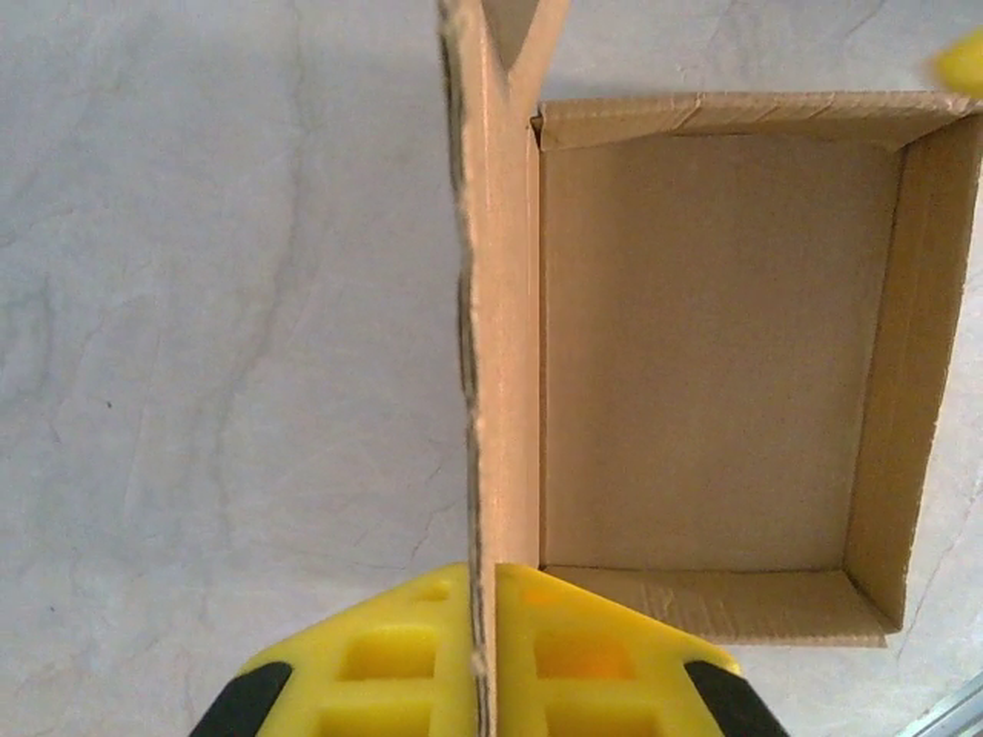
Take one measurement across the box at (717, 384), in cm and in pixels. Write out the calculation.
Physical size ~ 20.8 cm
Opposite edges: (712, 93), (723, 640)
Apparent size = sqrt((723 - 712)**2 + (640 - 93)**2) = 547 px
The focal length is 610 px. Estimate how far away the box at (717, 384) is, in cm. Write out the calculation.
Distance = focal length * physical size / apparent size = 610 * 20.8 / 547 = 23.2 cm
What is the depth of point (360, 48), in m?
0.264
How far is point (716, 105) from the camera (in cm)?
19.8
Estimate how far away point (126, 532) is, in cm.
33.0
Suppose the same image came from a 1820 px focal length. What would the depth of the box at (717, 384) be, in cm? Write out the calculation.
Distance = focal length * physical size / apparent size = 1820 * 20.8 / 547 = 69.2 cm
